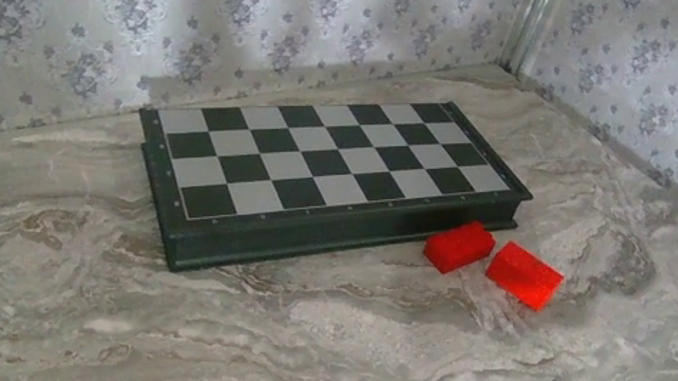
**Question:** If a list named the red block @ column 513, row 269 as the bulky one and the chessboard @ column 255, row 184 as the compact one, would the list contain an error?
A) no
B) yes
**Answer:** B) yes

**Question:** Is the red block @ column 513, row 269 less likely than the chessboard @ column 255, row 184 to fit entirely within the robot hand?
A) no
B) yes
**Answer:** A) no

